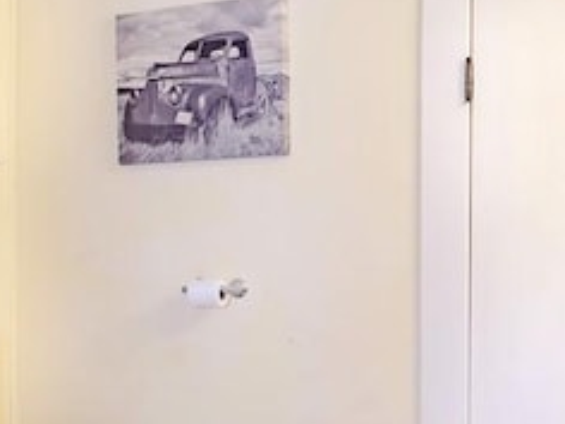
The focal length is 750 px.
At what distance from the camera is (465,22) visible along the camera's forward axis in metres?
2.10

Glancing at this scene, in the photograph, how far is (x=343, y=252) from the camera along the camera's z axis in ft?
7.56

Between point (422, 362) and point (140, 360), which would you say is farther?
point (140, 360)

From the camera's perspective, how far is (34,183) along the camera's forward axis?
2.88m

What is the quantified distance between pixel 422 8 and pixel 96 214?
4.41 ft

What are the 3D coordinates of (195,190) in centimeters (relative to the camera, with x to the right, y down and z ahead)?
(-28, -7, 256)

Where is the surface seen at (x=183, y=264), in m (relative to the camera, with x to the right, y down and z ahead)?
(-0.32, 0.18, 2.59)

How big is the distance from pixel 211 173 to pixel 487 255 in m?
0.96

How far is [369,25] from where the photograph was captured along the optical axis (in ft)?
7.42

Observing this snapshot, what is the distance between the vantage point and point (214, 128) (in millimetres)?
2508

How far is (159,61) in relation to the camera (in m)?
2.62

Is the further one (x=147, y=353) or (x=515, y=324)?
(x=147, y=353)

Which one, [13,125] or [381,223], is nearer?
[381,223]

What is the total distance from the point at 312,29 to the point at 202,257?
82 cm

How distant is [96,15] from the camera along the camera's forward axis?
9.07 feet

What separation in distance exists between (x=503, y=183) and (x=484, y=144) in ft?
0.40

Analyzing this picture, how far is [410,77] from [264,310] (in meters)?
0.87

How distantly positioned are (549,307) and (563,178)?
36cm

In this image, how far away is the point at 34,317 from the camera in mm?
2882

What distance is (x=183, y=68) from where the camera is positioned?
101 inches

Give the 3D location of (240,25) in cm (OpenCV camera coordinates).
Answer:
(-12, -60, 247)
